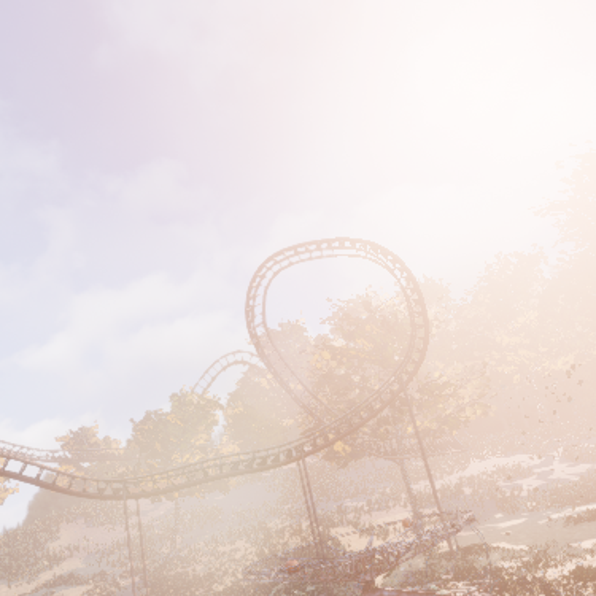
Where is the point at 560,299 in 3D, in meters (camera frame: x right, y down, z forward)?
(38.26, 0.55, 71.90)

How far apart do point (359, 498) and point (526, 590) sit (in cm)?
3937

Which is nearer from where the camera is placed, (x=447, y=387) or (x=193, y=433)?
(x=447, y=387)

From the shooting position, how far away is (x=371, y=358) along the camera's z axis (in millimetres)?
42370

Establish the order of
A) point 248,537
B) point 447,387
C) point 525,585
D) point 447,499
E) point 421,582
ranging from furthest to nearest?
1. point 248,537
2. point 447,499
3. point 447,387
4. point 421,582
5. point 525,585

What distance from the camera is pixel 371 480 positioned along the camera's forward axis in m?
68.5

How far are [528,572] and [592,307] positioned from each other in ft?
173

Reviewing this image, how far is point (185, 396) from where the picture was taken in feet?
167

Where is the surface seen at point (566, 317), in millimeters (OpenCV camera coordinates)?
(34798, 2739, 63712)

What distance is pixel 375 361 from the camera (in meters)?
42.1

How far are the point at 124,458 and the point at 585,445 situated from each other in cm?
5697

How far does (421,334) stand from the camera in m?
44.3

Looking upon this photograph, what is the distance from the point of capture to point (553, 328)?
214 feet

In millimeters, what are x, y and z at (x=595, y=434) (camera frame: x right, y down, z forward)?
(40440, 18785, 66042)

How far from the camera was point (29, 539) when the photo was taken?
208 feet

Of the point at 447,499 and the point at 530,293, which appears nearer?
the point at 447,499

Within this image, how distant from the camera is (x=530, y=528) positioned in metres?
33.7

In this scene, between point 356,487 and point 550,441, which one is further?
point 550,441

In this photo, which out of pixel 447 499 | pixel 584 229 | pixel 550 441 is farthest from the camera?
pixel 584 229

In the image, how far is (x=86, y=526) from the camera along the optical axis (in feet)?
215

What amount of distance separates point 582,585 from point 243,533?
3918 cm

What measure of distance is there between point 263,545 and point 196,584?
23.8ft

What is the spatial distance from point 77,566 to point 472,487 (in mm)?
42376
